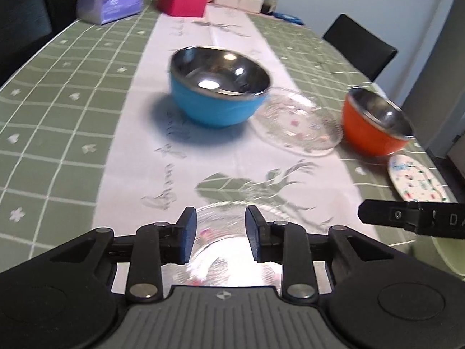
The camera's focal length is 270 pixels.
1. Would the left arm have the shorter reach to the orange bowl at (376, 127), if arms stood at the photo's left and right edges?
no
2. Is a right pan the correct fix for the painted plate at (414, 182) being off-centre?
yes
